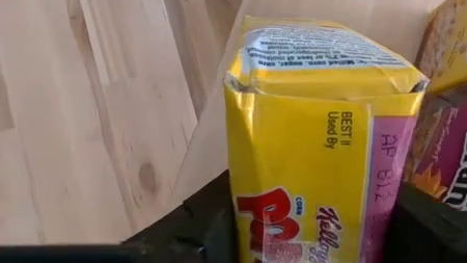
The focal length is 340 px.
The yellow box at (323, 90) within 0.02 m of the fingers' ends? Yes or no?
no
